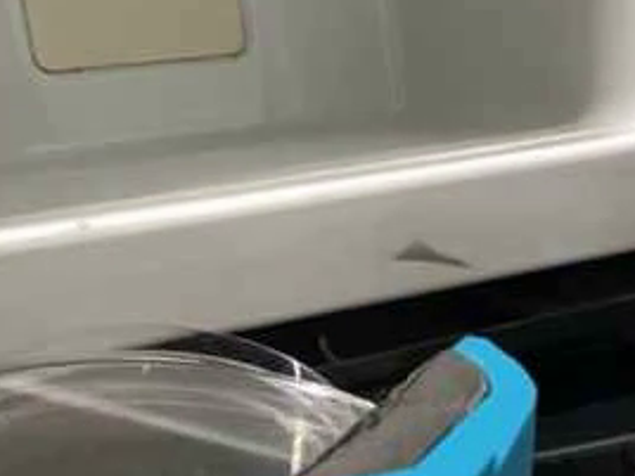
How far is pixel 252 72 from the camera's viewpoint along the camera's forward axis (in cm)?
55.6

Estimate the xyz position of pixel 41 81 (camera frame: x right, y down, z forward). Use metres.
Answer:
(-0.129, -0.074, 0.533)

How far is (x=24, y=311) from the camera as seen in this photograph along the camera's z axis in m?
0.270

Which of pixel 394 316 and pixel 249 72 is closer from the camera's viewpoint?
pixel 394 316

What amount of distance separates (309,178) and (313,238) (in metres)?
0.027

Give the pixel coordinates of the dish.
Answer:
(84, 448)

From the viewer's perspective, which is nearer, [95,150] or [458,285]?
[458,285]

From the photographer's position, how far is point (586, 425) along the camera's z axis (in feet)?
0.943

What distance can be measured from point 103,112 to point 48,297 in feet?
0.931

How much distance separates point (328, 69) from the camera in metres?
0.562

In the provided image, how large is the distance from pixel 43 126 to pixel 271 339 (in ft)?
0.919

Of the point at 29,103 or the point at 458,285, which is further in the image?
the point at 29,103

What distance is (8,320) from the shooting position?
10.60 inches

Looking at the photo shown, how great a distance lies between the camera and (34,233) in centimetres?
27.1

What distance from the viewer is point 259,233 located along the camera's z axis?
28.4 cm

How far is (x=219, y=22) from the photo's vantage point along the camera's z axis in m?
0.549

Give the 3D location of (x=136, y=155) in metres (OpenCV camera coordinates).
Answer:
(-0.085, -0.039, 0.524)

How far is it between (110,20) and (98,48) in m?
0.015
